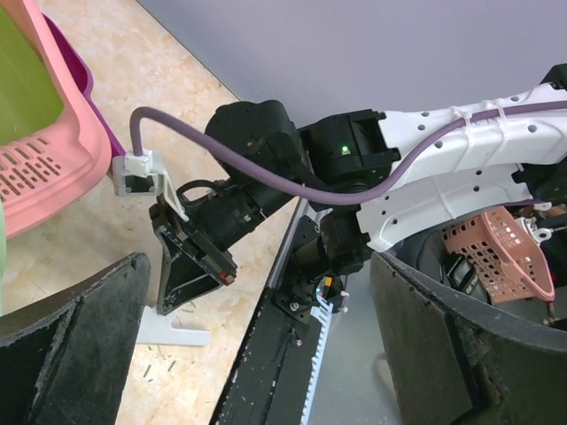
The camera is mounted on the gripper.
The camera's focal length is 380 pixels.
the point at (52, 384)-the point at (498, 175) closer to camera ... The point at (52, 384).
lens-to-point at (52, 166) distance ... 33.4 cm.
camera depth of the point at (13, 148) ... 32.4 cm.
the point at (341, 370) depth (from camera) ... 60.1 cm.
